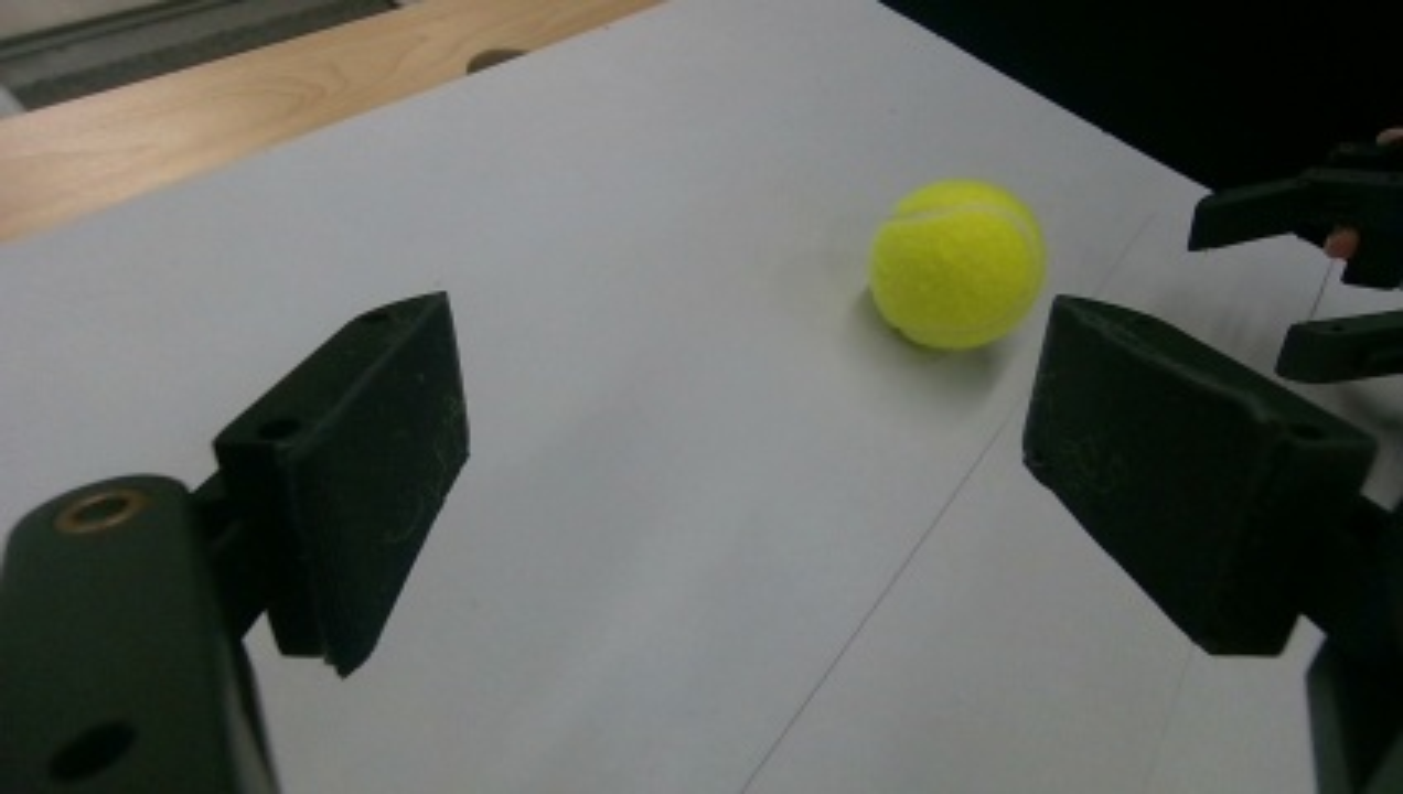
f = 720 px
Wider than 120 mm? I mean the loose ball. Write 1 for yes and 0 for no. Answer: 0
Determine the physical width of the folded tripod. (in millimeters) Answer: Not in frame.
